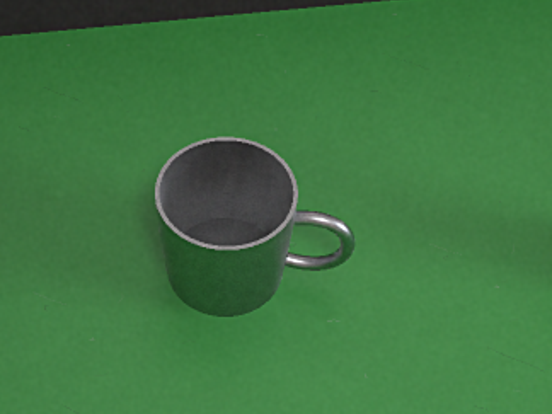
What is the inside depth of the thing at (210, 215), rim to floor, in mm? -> 82
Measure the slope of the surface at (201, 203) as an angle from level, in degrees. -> 86
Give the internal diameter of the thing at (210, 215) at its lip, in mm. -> 87
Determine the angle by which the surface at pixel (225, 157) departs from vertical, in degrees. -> 2
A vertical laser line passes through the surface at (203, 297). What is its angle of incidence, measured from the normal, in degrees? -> 86
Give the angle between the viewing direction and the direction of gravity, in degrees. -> 37
